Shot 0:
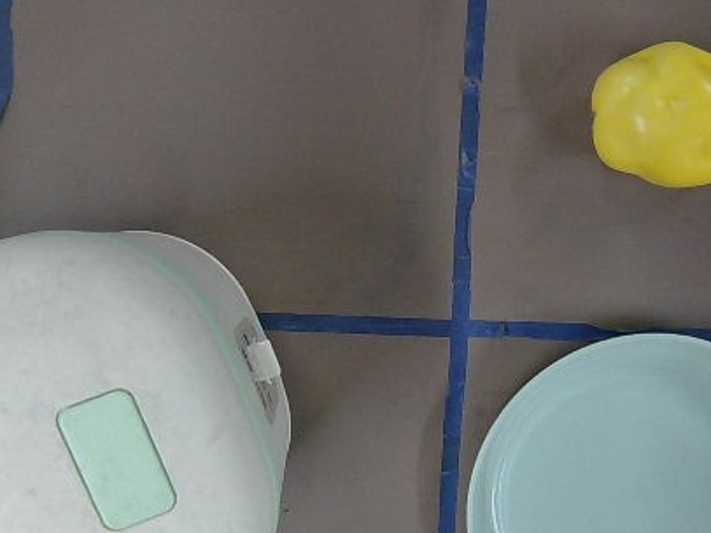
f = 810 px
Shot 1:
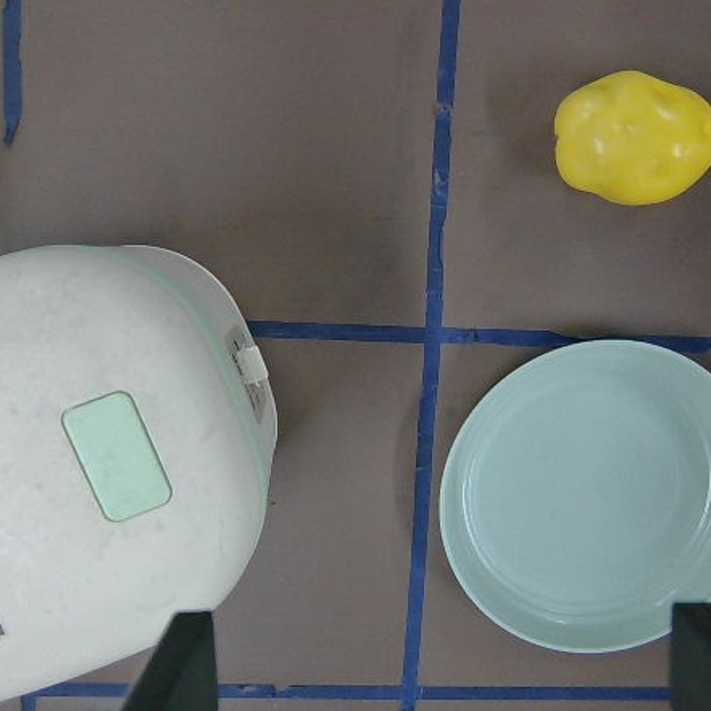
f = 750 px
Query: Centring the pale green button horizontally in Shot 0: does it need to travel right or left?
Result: right
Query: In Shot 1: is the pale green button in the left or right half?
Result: left
